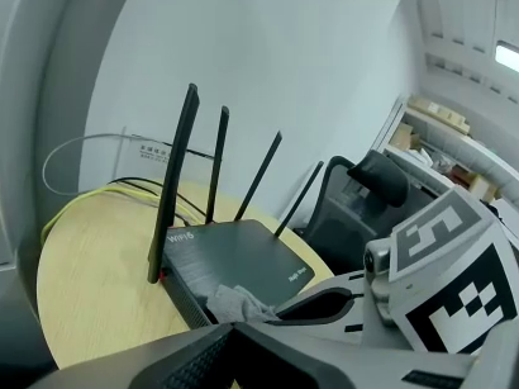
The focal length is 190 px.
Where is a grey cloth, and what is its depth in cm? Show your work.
Location: (231, 306)
Edges: (206, 304), (263, 304)
Size in the image = 263 - 206 = 57 px
True size ≈ 5.8 cm
Distance from the camera = focal length × true size / size in the image = 190 × 5.8 / 57 = 19.3 cm
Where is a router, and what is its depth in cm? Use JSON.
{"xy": [231, 254], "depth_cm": 27.9}
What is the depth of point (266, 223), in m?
0.554
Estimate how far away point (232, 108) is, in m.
0.522
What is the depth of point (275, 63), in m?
0.486
